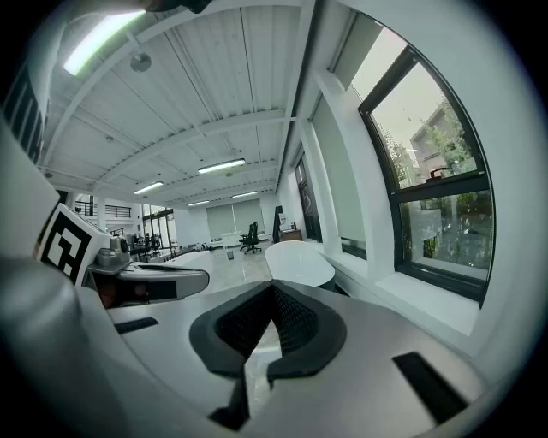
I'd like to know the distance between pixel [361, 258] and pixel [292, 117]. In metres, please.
2.56 m
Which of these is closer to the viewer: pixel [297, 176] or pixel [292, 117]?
pixel [292, 117]
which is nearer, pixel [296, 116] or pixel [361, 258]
pixel [361, 258]
